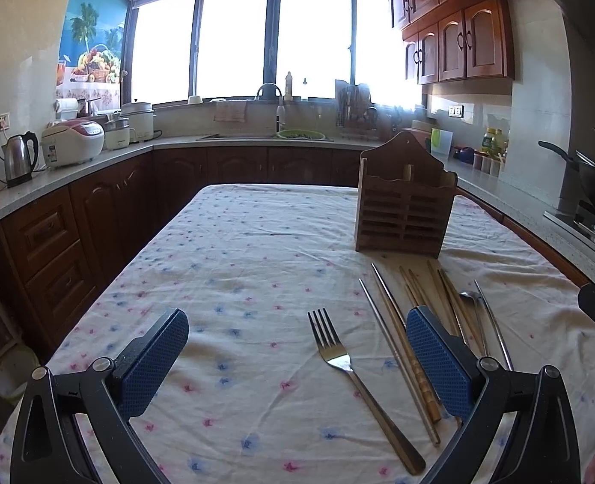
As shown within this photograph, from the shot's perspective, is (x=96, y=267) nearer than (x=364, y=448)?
No

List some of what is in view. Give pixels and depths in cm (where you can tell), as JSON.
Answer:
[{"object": "flowered tablecloth", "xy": [244, 260], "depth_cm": 35.4}, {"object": "wooden utensil holder", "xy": [405, 209], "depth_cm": 36.0}, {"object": "kettle", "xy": [19, 157]}, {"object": "metal fork", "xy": [351, 376], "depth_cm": 19.8}, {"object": "sink", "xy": [274, 132]}]

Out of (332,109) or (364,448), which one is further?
(332,109)

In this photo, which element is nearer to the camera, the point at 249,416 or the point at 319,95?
the point at 249,416

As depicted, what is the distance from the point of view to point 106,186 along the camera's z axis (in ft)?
3.149

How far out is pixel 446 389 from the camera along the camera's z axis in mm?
67

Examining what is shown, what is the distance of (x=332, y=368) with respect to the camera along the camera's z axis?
0.676 feet

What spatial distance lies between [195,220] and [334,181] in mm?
1096

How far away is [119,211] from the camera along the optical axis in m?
1.082

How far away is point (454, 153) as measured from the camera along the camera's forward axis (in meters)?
1.402

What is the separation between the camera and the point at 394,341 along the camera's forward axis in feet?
0.765

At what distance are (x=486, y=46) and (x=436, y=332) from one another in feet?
4.472

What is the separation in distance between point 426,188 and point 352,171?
1136 mm

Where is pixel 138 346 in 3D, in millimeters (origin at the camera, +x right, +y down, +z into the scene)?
(-54, 36, 73)

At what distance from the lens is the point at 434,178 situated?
0.382 m

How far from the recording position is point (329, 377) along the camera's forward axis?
19.7cm

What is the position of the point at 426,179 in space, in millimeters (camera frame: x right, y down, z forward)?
(209, -100, 386)

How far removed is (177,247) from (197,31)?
2.218 meters
